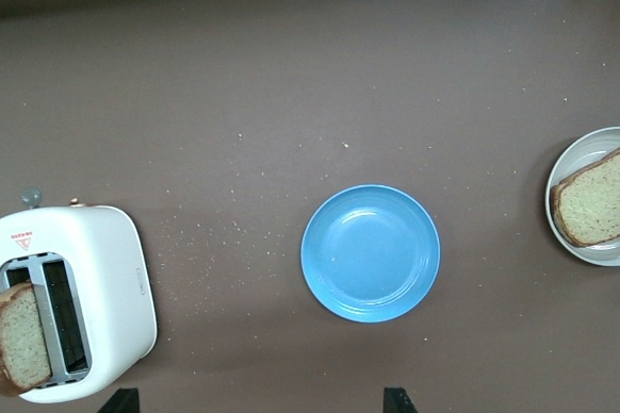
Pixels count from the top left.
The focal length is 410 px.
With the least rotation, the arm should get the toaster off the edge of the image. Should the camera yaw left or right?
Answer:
Right
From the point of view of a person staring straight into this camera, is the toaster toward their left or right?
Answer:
Right
